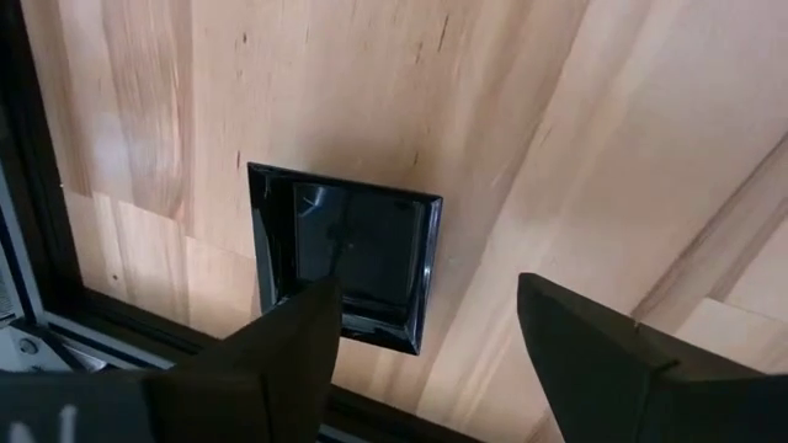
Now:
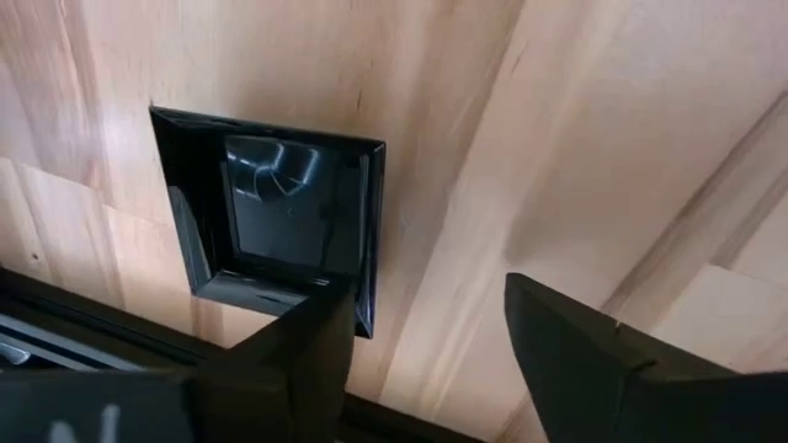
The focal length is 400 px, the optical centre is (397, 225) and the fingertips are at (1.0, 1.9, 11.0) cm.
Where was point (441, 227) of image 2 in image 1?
[479, 263]
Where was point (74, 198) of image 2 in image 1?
[159, 229]
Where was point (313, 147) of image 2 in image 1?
[376, 195]
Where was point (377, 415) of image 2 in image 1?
[413, 426]
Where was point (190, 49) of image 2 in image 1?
[277, 116]
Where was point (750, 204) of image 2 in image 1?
[739, 249]
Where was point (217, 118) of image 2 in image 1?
[299, 172]
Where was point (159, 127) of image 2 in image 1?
[255, 180]
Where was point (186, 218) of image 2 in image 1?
[267, 251]
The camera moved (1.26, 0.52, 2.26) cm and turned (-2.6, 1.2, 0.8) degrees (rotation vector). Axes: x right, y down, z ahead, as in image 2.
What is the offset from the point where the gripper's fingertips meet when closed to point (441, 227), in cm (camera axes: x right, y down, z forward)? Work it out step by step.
Same point in image 1: (479, 263)
Lens distortion: small
With the camera's turn undone = (479, 263) rotated by (2.6, -1.2, -0.8) degrees = (470, 244)
Shift in x = 470 − 441 = 29 px
Pixels from centre = 470 − 397 = 73 px
Depth = (focal length × move right − pixels from centre × move ahead) ÷ shift = (400 × 1.26 − 73 × 2.26) ÷ 29 = (504 − 164.98) ÷ 29 = 339.02 ÷ 29 = 11.7 cm
Right of the camera = (x − centre x) × depth ÷ focal length = (441 − 397) × 11.7 ÷ 400 = 1.3 cm
Down from the camera = (y − centre y) × depth ÷ focal length = (227 − 225) × 11.7 ÷ 400 = 0.1 cm
Offset = (right, down, depth) − fingertips = (1.3, 0.1, 11.7) − (1.0, 1.9, 11.0) = (0.3, -1.8, 0.7) cm
Between the fingers? maybe
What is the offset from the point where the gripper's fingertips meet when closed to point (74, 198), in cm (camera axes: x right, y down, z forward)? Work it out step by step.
Same point in image 1: (159, 229)
Lens distortion: small
With the camera's turn undone = (159, 229) rotated by (2.6, -1.2, -0.8) degrees = (147, 214)
Shift in x = 147 − 74 = 73 px
Pixels from centre = 147 − 397 = -250 px
Depth = (focal length × move right − pixels from centre × move ahead) ÷ shift = (400 × 1.26 − (-250) × 2.26) ÷ 73 = (504 − (-565)) ÷ 73 = 1069 ÷ 73 = 14.6 cm
Right of the camera = (x − centre x) × depth ÷ focal length = (74 − 397) × 14.6 ÷ 400 = -11.8 cm
Down from the camera = (y − centre y) × depth ÷ focal length = (198 − 225) × 14.6 ÷ 400 = -1.0 cm
Offset = (right, down, depth) − fingertips = (-11.8, -1.0, 14.6) − (1.0, 1.9, 11.0) = (-12.8, -2.9, 3.6) cm
Between the fingers? no
